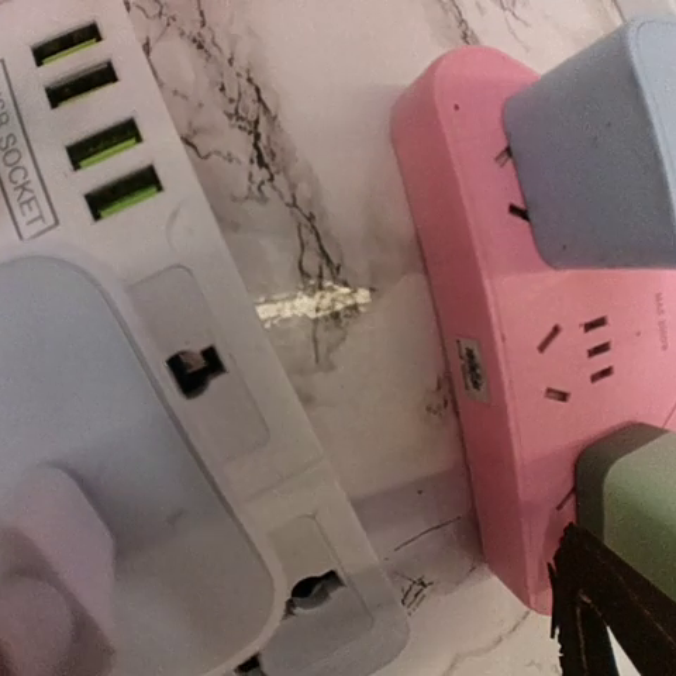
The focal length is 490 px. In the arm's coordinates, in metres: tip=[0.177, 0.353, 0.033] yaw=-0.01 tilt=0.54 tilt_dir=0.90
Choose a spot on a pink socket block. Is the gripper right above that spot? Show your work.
Pink socket block: pixel (620, 303)
Where the gripper would land: (296, 534)
Offset right in the picture ≈ 0.072 m
Offset up in the picture ≈ 0.058 m
Picture right, in the arm's axes = (cos(yaw), sin(yaw)) = (cos(-0.01), sin(-0.01)) = (1.000, -0.010)
Picture up, in the arm's axes = (-sin(yaw), cos(yaw)) = (0.010, 1.000)
Move = offset right × picture right + offset up × picture up = 0.072 × (1.000, -0.010) + 0.058 × (0.010, 1.000) = (0.073, 0.057) m
Target = tip + move = (0.177, 0.353) + (0.073, 0.057) = (0.250, 0.410) m
Distance to move = √(0.073² + 0.057²) = 0.093 m
Lined up (within 0.02 m)? 0.093 ≥ 0.02, so no
